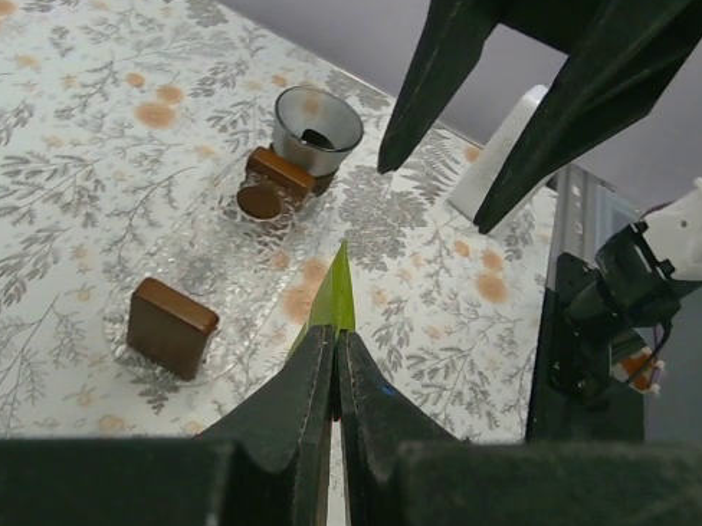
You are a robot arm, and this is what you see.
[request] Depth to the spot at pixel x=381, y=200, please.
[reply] Close to 640 mm.
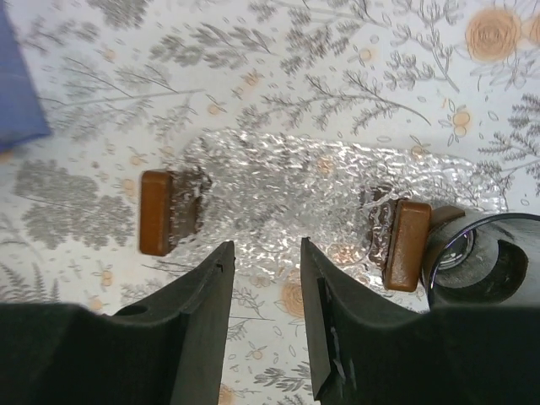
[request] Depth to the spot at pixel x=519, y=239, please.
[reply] Close to 205 mm.
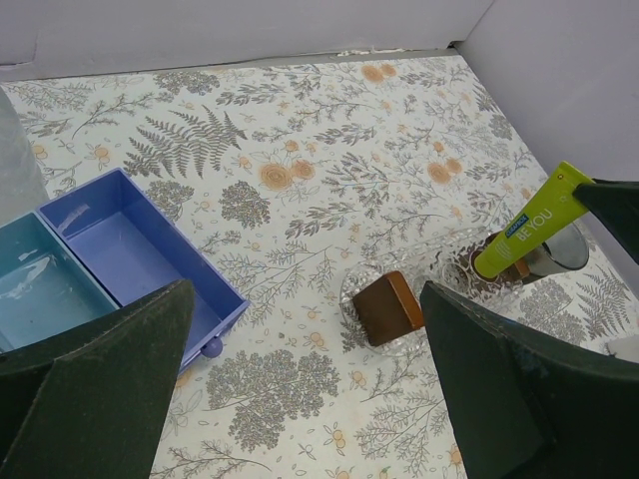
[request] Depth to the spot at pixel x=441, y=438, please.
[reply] Close to 411 mm.
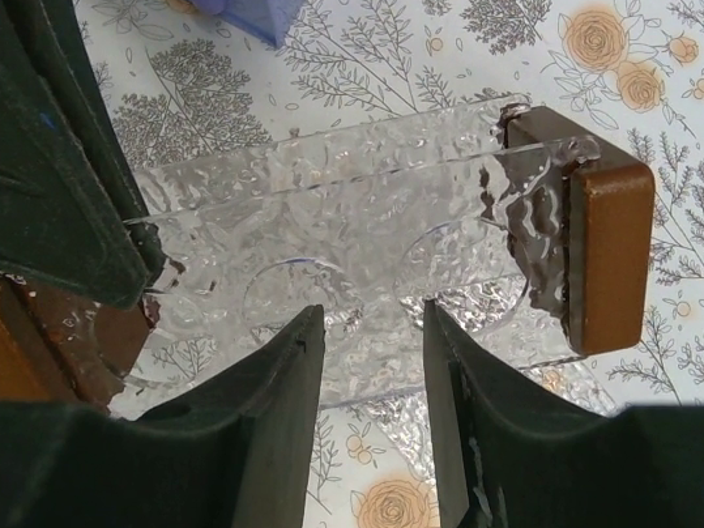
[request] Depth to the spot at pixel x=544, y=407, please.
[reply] Close to 76 mm.
